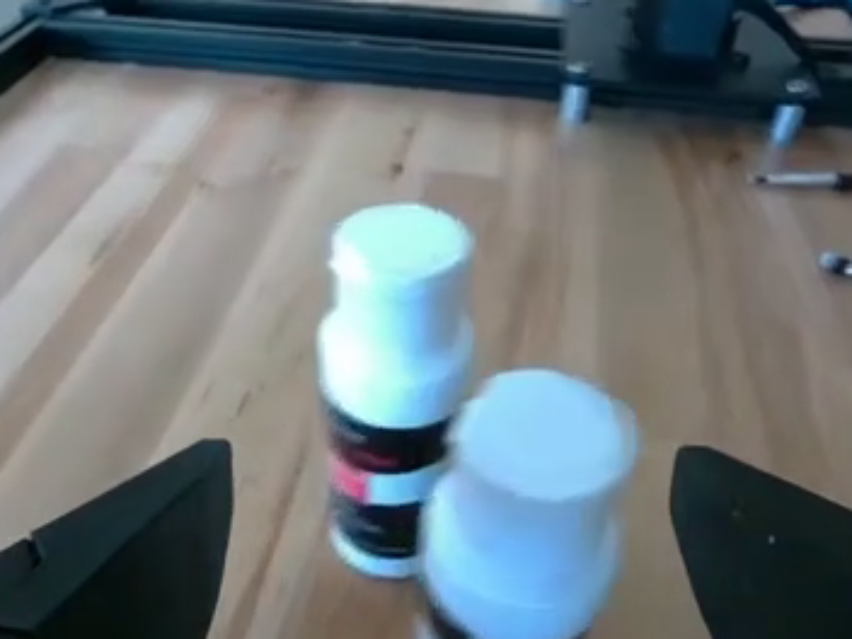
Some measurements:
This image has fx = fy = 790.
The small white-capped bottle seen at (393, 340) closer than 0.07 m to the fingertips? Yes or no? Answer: yes
